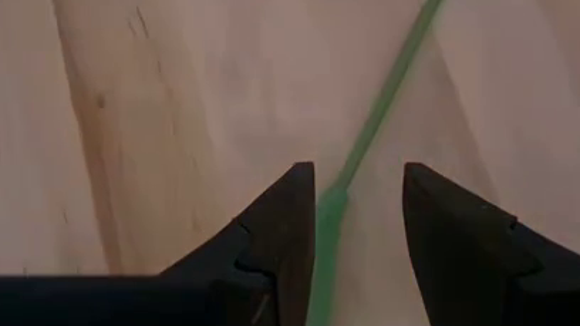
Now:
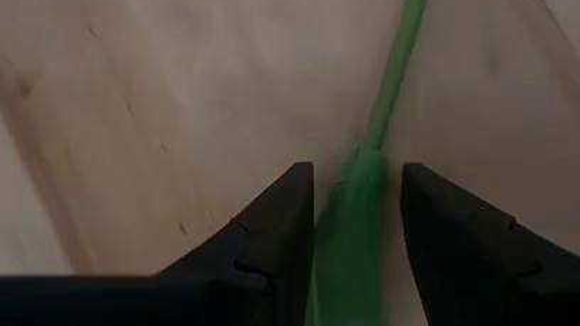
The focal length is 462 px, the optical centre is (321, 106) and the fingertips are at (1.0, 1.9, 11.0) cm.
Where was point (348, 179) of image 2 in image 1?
[320, 210]
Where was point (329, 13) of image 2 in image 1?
[327, 91]
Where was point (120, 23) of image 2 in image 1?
[181, 69]
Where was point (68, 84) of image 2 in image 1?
[134, 106]
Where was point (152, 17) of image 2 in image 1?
[205, 70]
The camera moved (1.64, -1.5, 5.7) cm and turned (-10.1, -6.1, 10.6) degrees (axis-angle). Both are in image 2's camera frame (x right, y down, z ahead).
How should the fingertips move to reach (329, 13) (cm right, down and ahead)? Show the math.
In image 1: (327, 91)
Lens distortion: small
With the camera's turn undone = (327, 91) rotated by (10.1, 6.1, -10.6) degrees = (366, 3)
Shift in x = 366 − 329 = 37 px
Pixels from centre = 366 − 321 = 45 px
Depth = (focal length × move right − pixels from centre × move ahead) / shift = (462 × 1.64 − 45 × 5.7) / 37 = (757.68 − 256.5) / 37 = 501.18 / 37 = 13.5 cm
Right of the camera = (x − centre x) × depth / focal length = (329 − 321) × 13.5 / 462 = 0.2 cm
Down from the camera = (y − centre y) × depth / focal length = (13 − 106) × 13.5 / 462 = -2.7 cm
From the fingertips = (right, down, depth) − fingertips = (0.2, -2.7, 13.5) − (1.0, 1.9, 11.0) = (-0.8, -4.6, 2.5) cm
Between the fingers? no
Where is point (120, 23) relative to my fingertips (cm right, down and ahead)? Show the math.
In image 1: (181, 69)
Lens distortion: small
With the camera's turn undone = (181, 69) rotated by (10.1, 6.1, -10.6) degrees = (218, 10)
Shift in x = 218 − 120 = 98 px
Pixels from centre = 218 − 321 = -103 px
Depth = (focal length × move right − pixels from centre × move ahead) / shift = (462 × 1.64 − (-103) × 5.7) / 98 = (757.68 − (-587.1)) / 98 = 1344.78 / 98 = 13.7 cm
Right of the camera = (x − centre x) × depth / focal length = (120 − 321) × 13.7 / 462 = -6.0 cm
Down from the camera = (y − centre y) × depth / focal length = (23 − 106) × 13.7 / 462 = -2.5 cm
From the fingertips = (right, down, depth) − fingertips = (-6.0, -2.5, 13.7) − (1.0, 1.9, 11.0) = (-7.0, -4.4, 2.7) cm
Between the fingers? no
